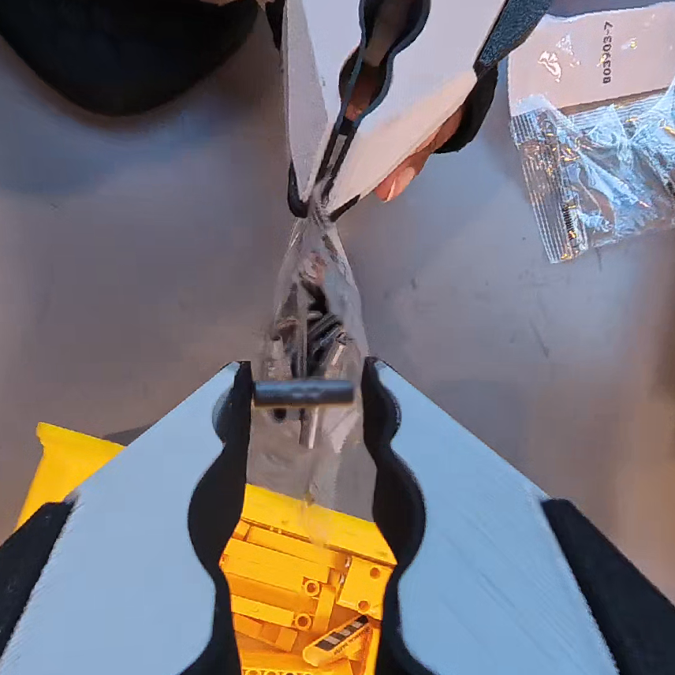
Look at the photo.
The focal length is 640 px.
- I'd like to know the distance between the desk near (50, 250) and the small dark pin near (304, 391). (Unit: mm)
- 237 mm
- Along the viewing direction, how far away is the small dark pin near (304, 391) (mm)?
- 145 mm
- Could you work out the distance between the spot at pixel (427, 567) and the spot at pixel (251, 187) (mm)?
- 297 mm
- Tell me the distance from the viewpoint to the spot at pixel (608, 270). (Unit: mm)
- 361 mm
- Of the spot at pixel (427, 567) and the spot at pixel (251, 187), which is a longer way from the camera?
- the spot at pixel (251, 187)
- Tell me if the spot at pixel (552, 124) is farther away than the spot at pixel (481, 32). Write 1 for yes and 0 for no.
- 1
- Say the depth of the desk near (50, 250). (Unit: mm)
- 330 mm
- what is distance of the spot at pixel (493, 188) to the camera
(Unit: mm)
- 366 mm
